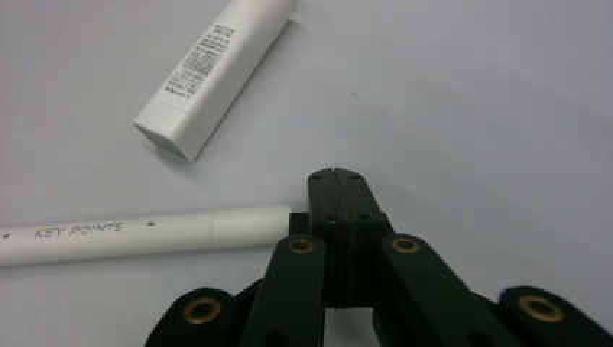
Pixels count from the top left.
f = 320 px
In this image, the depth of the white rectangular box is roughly 10.9 cm.
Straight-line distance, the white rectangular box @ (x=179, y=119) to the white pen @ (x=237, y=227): 4.3 cm.
